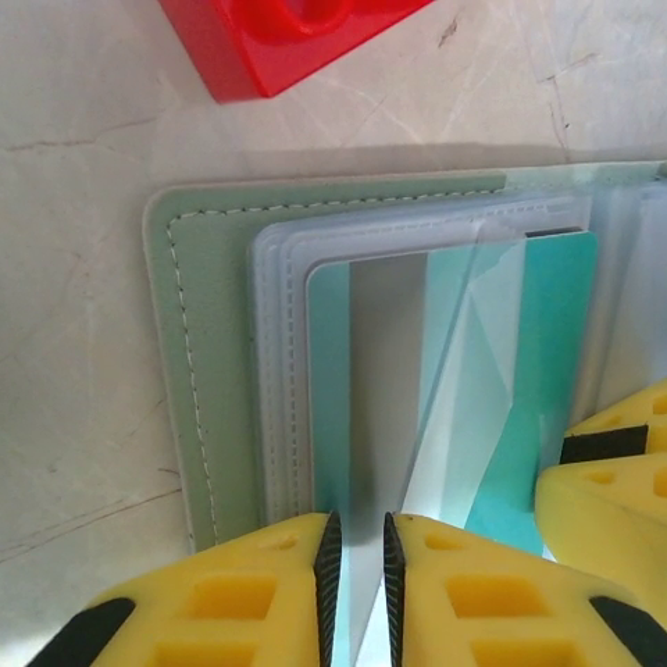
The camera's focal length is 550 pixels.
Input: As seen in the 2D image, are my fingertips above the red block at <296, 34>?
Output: no
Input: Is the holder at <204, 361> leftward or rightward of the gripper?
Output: left
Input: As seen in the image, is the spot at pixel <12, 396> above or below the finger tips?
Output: above
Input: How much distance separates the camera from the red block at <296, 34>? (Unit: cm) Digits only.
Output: 5.5
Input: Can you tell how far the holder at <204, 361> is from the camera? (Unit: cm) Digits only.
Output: 8.1
